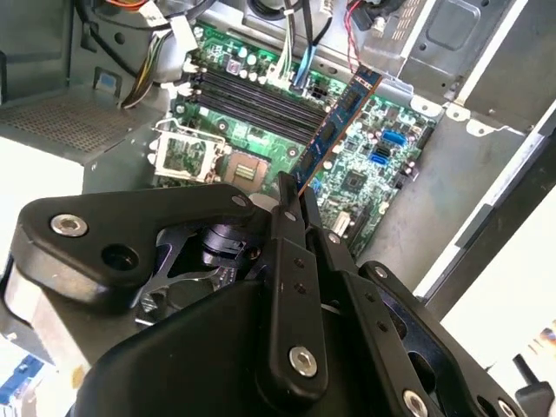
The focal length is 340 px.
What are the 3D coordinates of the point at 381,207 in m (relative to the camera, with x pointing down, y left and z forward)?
(-0.001, -0.113, 0.372)

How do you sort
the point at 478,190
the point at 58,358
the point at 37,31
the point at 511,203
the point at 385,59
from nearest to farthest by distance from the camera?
the point at 58,358
the point at 511,203
the point at 385,59
the point at 478,190
the point at 37,31

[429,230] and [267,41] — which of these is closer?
[429,230]

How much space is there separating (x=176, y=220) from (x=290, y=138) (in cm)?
26.3

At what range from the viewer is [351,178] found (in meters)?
0.359

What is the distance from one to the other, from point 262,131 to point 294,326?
0.292 metres

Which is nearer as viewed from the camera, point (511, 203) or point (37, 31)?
point (511, 203)

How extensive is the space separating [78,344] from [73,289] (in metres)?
0.010

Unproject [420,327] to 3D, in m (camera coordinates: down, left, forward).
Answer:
(0.034, -0.040, 0.097)

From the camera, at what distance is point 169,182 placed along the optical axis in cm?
37.4

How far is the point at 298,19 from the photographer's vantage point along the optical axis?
1.002ft

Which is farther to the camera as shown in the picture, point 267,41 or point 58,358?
point 267,41

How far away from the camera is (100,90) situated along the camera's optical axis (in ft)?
1.117

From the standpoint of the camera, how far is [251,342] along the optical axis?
0.070 m

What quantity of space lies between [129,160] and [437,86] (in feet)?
0.960

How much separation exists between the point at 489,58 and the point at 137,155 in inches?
10.81

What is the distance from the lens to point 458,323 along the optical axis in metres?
0.469

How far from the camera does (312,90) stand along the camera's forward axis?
31.8 centimetres

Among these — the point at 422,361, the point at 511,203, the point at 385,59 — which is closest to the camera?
the point at 422,361

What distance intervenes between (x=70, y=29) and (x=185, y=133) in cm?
13.8

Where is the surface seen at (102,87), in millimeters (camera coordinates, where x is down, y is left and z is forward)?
(-120, 173, 340)

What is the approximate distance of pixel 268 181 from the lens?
1.205 ft

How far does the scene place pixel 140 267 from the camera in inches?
2.76
